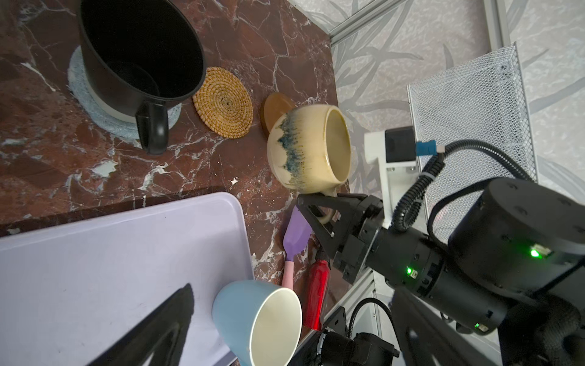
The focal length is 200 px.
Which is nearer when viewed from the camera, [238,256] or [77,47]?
[77,47]

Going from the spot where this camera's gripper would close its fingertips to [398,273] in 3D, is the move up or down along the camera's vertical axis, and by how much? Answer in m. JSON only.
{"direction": "down", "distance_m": 0.030}

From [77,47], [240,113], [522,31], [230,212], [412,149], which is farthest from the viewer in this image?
[522,31]

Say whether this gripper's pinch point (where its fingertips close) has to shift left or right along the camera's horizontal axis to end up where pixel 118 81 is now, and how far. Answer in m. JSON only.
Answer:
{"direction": "left", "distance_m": 0.127}

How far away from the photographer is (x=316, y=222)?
0.250 m

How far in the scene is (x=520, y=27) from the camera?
17.19 inches

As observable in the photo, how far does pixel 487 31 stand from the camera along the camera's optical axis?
0.470 m

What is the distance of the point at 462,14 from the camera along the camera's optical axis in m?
0.493

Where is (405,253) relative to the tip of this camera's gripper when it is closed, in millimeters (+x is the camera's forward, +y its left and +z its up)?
(99, -108, -12)

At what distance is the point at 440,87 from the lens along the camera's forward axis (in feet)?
1.711

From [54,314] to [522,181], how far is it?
1.325 ft

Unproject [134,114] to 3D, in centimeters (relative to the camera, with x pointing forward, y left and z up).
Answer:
(20.3, 15.5, 6.2)

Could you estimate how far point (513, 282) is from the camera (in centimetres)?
13.7

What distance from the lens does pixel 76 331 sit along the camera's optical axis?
0.624 feet

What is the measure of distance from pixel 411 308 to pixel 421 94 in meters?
0.589

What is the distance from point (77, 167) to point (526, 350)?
1.364 feet

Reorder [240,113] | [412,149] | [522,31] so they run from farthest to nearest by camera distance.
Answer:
1. [522,31]
2. [240,113]
3. [412,149]

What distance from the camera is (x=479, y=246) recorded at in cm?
14.6

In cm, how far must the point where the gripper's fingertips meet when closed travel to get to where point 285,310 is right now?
20.1

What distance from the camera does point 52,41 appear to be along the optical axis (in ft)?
0.658

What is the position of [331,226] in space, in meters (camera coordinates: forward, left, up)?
(0.258, -0.050, -0.052)

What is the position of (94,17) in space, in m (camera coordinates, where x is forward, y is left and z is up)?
(0.162, 0.155, 0.121)

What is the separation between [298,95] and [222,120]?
229 mm

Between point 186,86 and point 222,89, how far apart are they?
129 millimetres

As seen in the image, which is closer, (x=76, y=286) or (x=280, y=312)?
(x=76, y=286)

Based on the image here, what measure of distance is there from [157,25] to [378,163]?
24.7 centimetres

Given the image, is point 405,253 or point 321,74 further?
point 321,74
